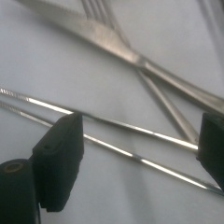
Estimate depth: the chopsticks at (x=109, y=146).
Approx. 16.3 cm.
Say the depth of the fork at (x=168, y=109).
Approx. 17.4 cm.
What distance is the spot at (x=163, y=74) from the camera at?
Approx. 17.0 cm.
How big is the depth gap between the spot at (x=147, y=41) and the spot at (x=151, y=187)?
Approx. 2.6 cm.
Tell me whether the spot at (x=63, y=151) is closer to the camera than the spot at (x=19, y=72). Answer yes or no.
Yes.
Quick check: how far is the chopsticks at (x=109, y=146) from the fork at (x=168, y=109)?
Approx. 6.0 cm.
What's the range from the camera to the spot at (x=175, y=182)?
Approx. 16.3 cm.
